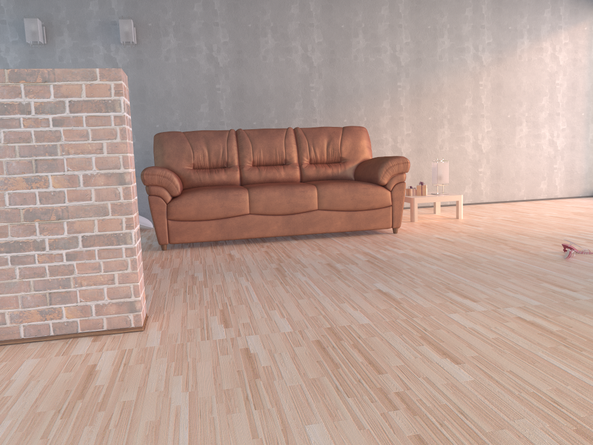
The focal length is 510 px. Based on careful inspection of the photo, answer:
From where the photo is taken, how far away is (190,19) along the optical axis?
546cm

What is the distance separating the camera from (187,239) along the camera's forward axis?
13.1ft

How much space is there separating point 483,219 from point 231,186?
2497 mm

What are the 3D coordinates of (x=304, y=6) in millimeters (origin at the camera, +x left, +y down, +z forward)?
(-93, -2390, 5690)

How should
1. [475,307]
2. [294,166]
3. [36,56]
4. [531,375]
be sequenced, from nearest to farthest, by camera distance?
[531,375] → [475,307] → [294,166] → [36,56]

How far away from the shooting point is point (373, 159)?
15.4ft

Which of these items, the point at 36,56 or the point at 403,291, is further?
the point at 36,56

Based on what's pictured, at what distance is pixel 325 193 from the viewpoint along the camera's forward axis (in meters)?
4.18

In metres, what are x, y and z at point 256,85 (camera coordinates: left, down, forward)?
(0.44, -1.52, 5.69)

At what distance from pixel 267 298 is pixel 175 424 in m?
1.20

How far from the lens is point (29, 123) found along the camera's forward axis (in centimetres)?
195

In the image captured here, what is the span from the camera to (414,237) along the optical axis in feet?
13.6

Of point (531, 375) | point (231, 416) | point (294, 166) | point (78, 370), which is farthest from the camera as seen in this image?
point (294, 166)

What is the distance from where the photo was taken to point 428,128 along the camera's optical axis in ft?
20.2

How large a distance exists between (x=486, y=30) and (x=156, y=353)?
5.80 metres

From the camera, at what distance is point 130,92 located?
5.43 meters

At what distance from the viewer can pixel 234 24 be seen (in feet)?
18.2

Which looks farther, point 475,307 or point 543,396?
point 475,307

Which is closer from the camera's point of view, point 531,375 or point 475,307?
point 531,375

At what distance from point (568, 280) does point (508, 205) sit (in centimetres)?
372

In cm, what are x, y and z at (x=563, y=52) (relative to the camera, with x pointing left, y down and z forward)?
(-332, -211, 639)

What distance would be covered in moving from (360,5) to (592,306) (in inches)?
181

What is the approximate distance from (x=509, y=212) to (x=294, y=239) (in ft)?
8.56
